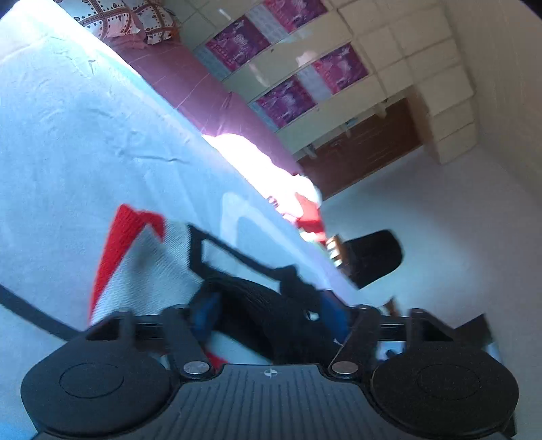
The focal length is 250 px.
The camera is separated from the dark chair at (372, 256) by 273 cm.
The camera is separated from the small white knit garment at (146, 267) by 12 cm.
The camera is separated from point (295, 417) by 5 cm.
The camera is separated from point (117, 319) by 8 cm.
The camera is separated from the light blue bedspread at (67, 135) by 12 cm.
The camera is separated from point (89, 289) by 10 cm.
